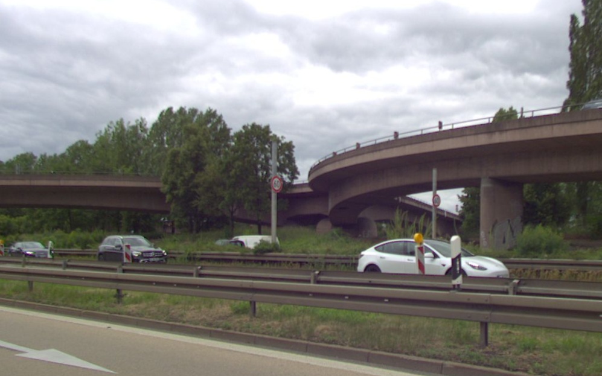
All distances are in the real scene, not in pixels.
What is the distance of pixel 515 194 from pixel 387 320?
106ft

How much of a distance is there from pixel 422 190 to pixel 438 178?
538 centimetres

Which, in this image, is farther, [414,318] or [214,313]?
[214,313]

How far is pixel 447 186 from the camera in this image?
43251mm

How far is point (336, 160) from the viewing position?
5241 cm

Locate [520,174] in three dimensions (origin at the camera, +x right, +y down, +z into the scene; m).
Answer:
(13.04, -0.80, 35.32)

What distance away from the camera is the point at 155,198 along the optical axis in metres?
77.2

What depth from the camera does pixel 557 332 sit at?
7.01m

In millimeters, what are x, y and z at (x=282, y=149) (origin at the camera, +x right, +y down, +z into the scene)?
(-1703, -3535, 57770)

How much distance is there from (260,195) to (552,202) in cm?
2639

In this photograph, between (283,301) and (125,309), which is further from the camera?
(125,309)

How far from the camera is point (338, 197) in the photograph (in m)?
60.9

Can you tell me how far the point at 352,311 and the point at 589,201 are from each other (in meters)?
45.7

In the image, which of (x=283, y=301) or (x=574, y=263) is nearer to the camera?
(x=283, y=301)

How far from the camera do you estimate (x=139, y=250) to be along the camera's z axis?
85.5 ft

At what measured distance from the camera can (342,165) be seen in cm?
5094

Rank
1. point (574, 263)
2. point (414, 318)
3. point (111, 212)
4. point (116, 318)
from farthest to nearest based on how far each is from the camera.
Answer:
point (111, 212) > point (574, 263) > point (116, 318) > point (414, 318)

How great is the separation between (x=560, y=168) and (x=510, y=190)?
17.6ft

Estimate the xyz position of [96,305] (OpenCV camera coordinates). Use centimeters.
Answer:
(-398, 223, 1184)

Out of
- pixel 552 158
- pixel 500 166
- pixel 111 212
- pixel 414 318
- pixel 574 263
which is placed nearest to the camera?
pixel 414 318

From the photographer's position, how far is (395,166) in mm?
46194

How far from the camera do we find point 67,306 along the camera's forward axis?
41.3 feet

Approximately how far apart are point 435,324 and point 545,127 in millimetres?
26460
